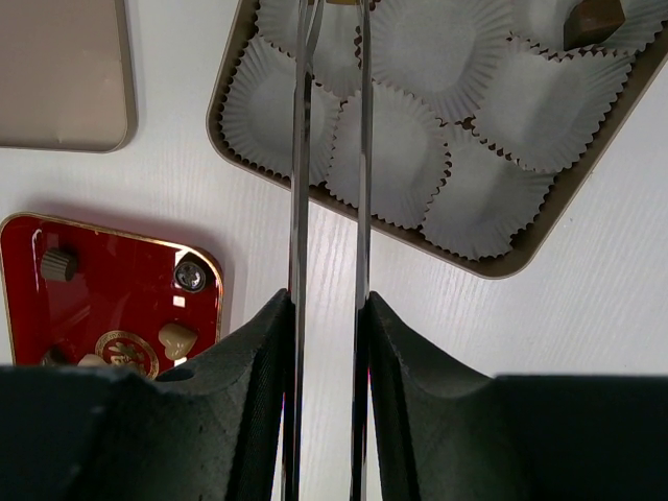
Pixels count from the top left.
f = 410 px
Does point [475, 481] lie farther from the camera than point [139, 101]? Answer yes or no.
No.
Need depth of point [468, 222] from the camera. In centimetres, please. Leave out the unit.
25.5
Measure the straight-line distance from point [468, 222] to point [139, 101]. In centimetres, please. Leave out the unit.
22.2
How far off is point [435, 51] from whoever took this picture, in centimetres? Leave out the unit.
22.9
